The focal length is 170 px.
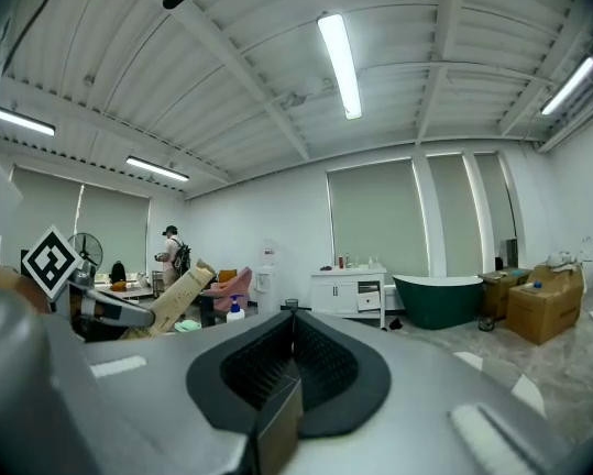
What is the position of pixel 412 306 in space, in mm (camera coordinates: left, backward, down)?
(-1820, -2234, 1097)

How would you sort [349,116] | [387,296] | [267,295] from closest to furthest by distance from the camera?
[349,116], [387,296], [267,295]

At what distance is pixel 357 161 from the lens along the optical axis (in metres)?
3.376

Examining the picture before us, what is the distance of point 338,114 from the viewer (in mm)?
2407

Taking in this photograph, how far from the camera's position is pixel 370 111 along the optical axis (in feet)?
7.502

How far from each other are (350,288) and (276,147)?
3.176m

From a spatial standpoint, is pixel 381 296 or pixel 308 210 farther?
pixel 308 210

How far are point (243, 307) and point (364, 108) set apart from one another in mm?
4074

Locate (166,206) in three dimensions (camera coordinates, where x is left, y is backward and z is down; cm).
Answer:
(432.5, -464.6, -101.6)

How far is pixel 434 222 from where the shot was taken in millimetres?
2672

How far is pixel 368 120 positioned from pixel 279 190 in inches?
97.04

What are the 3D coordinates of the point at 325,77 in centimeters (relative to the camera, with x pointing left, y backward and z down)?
(-34.0, -144.8, -185.0)

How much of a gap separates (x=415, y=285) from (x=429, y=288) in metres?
0.213

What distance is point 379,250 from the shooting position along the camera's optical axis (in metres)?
3.125

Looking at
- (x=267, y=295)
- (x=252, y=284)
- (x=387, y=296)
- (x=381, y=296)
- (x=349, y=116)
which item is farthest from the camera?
(x=252, y=284)

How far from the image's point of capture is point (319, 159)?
3.690m

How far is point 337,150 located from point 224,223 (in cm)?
350.8

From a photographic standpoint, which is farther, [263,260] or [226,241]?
[226,241]

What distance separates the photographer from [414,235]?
2.907 metres

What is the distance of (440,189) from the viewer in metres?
2.673

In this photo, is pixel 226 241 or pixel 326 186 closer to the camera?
pixel 326 186

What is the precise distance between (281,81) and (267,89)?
21.3 cm

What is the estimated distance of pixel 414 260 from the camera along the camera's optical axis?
2872mm
